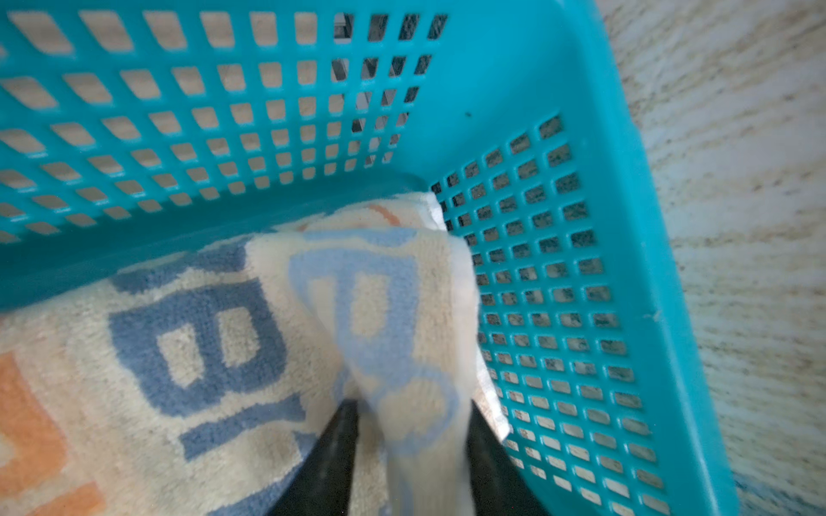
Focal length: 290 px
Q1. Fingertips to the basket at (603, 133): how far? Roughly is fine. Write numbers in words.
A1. four inches

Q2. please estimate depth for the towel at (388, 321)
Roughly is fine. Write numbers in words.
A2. three inches

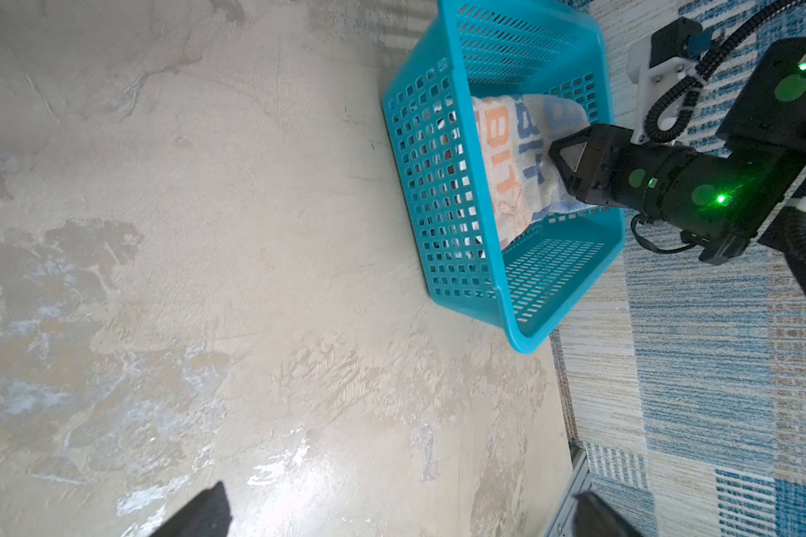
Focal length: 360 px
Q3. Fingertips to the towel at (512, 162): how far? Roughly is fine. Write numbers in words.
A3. fifteen inches

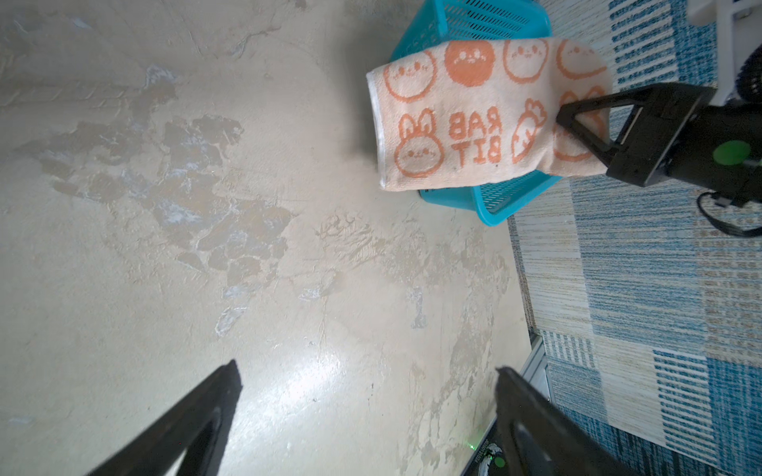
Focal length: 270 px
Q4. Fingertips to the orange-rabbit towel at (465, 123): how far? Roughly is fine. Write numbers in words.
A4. ten inches

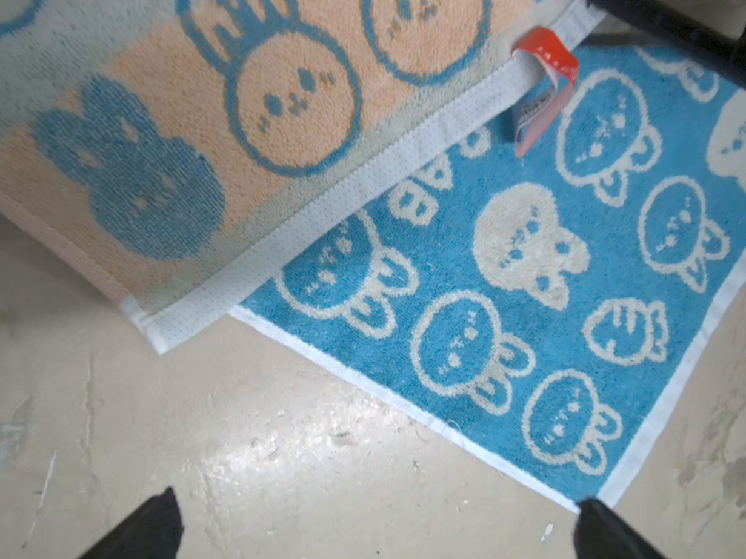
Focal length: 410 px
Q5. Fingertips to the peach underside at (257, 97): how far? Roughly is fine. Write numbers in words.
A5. six inches

